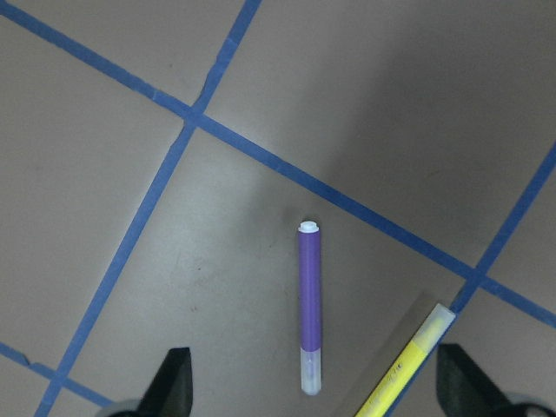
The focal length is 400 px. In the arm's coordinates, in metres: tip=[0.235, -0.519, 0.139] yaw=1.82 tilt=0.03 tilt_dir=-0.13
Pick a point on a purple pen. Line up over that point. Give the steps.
Purple pen: at (309, 234)
Going straight down, the gripper lands at: (300, 261)
Offset right in the picture ≈ 0.007 m
Offset up in the picture ≈ 0.021 m
Picture right, in the arm's axes = (cos(yaw), sin(yaw)) = (cos(1.82), sin(1.82)) = (-0.247, 0.969)
Picture up, in the arm's axes = (-sin(yaw), cos(yaw)) = (-0.969, -0.247)
Move = offset right × picture right + offset up × picture up = 0.007 × (-0.247, 0.969) + 0.021 × (-0.969, -0.247) = (-0.022, 0.002) m
New position = tip + move = (0.235, -0.519) + (-0.022, 0.002) = (0.213, -0.517) m
Distance to move = √((-0.022)² + 0.002²) = 0.022 m
Already lined up (within 0.02 m)? 0.022 ≥ 0.02, so no
